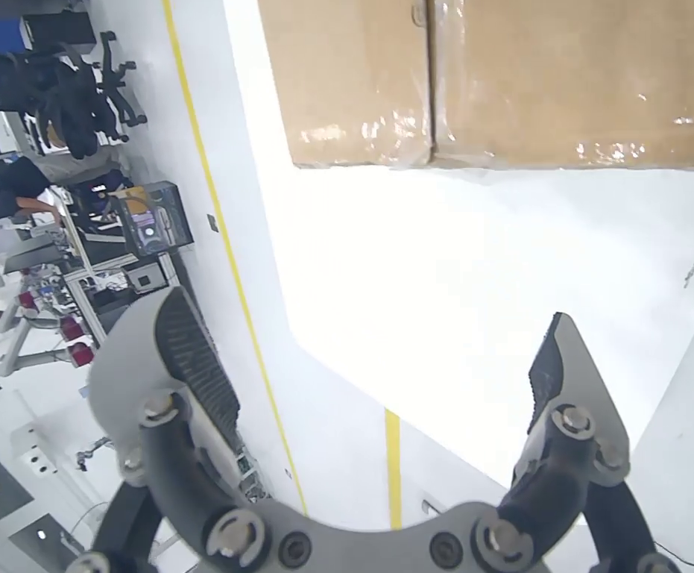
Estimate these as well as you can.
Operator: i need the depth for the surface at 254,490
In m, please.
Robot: It's 5.10 meters away.
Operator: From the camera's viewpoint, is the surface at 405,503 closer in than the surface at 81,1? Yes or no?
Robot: yes
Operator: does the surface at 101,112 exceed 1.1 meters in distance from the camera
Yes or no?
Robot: yes
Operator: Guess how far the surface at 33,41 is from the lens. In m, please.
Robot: That's 2.71 meters.
